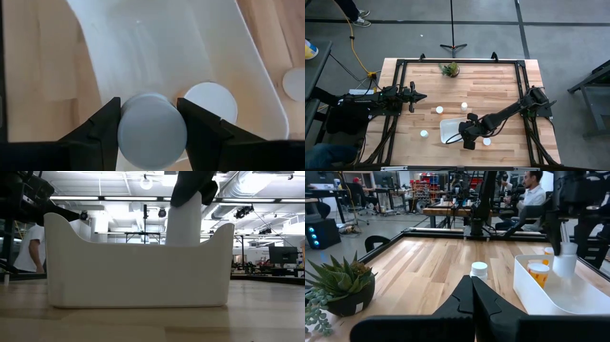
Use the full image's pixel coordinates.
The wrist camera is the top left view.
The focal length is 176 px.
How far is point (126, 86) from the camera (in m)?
0.21
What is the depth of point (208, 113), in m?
0.08
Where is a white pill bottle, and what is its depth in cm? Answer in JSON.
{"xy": [152, 123], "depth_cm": 7.8}
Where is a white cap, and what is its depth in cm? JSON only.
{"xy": [210, 101], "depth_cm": 13.5}
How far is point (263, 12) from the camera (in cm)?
22.0
